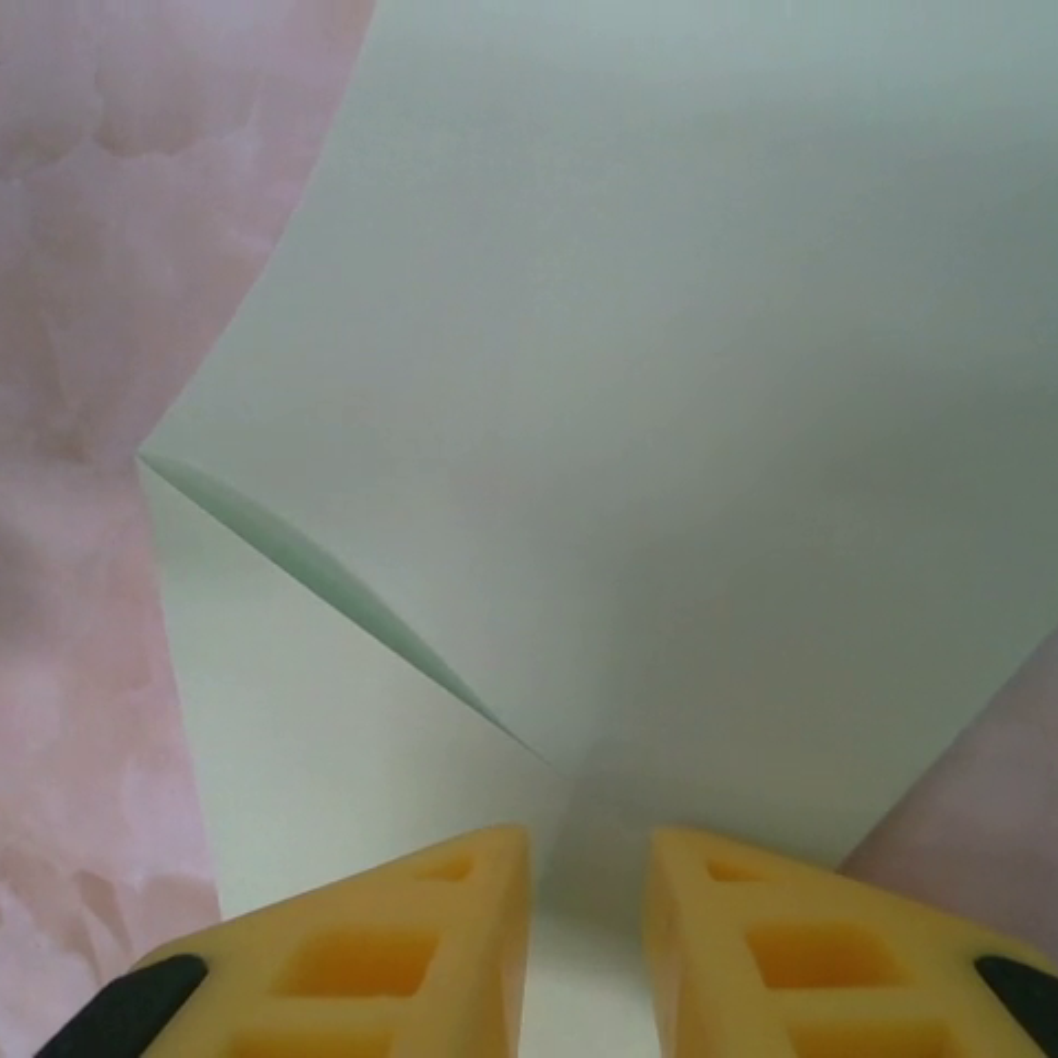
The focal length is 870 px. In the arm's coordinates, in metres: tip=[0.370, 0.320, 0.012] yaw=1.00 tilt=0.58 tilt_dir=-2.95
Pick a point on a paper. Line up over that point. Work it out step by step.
Paper: pixel (763, 375)
Where the gripper would land: (608, 853)
Gap right in the picture ~ 0.018 m
Gap up in the picture ~ 0.051 m
Picture right, in the arm's axes = (cos(yaw), sin(yaw)) = (cos(1.00), sin(1.00)) = (0.540, 0.841)
Picture up, in the arm's axes = (-sin(yaw), cos(yaw)) = (-0.841, 0.540)
Move = gap right * picture right + gap up * picture up = 0.018 * (0.540, 0.841) + 0.051 * (-0.841, 0.540) = (-0.033, 0.043) m
Goal = tip + move = (0.370, 0.320) + (-0.033, 0.043) = (0.337, 0.363) m
Length of the move = sqrt((-0.033)**2 + 0.043**2) = 0.054 m
Already lined up (within 0.02 m)? 0.054 >= 0.02, so no
